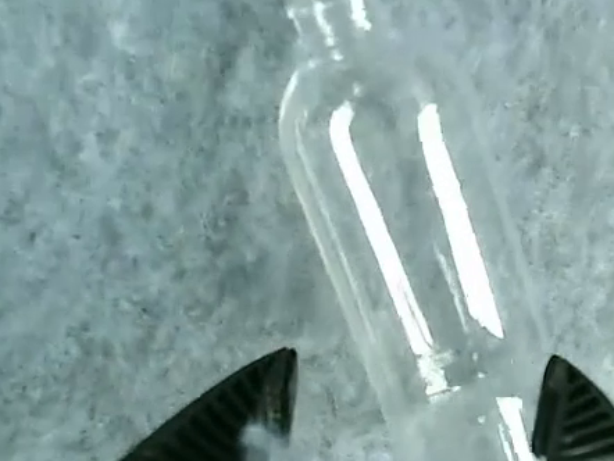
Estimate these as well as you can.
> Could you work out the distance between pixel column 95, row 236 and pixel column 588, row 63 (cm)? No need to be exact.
13 cm.
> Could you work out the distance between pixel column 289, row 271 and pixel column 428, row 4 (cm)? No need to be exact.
7 cm.
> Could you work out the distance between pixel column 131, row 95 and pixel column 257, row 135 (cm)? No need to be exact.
3 cm.
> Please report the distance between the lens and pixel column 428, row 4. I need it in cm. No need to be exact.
15 cm.
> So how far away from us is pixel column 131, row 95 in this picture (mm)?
140 mm.
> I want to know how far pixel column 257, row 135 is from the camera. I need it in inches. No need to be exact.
6 in.
